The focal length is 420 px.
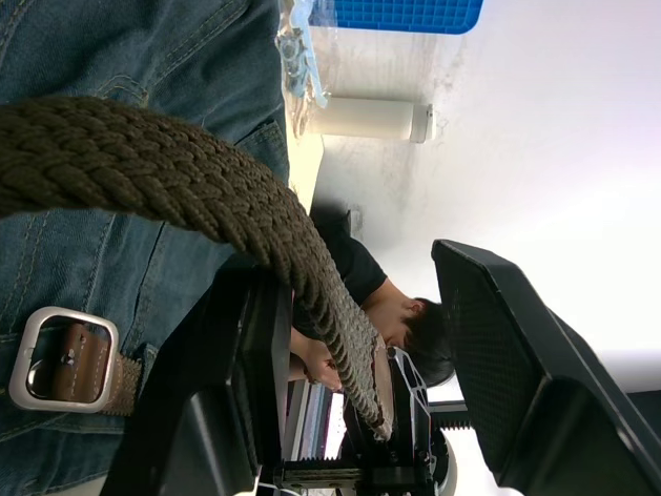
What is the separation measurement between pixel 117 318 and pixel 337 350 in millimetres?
150

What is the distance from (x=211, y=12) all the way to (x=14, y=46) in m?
0.118

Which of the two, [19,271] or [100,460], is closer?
[19,271]

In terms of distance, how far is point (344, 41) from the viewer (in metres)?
0.617

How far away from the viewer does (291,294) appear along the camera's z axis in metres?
0.076

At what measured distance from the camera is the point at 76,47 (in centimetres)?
15.9

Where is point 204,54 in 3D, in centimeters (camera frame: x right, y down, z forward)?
(-7.2, -11.0, 23.4)

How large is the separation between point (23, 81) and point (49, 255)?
2.52 inches

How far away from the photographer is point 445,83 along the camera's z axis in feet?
2.240

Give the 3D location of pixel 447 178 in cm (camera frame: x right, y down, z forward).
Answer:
(23.6, -14.2, 84.1)

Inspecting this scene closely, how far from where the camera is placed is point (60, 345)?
0.558 feet

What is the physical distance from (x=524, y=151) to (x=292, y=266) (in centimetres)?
83.0

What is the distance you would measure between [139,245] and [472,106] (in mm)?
656

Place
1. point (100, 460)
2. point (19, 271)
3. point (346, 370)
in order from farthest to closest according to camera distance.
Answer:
point (100, 460) > point (19, 271) > point (346, 370)

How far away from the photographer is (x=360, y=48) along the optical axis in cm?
62.9

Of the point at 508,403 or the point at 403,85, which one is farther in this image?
the point at 403,85

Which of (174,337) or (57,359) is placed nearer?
(174,337)

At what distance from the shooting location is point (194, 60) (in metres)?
0.228

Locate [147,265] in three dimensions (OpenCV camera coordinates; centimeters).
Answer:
(-10.0, 0.9, 22.7)

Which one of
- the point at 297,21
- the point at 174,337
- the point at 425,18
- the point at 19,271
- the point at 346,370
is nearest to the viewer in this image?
the point at 174,337

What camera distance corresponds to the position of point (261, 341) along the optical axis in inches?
2.39

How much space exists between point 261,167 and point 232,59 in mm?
219

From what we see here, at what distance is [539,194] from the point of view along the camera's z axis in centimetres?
84.4
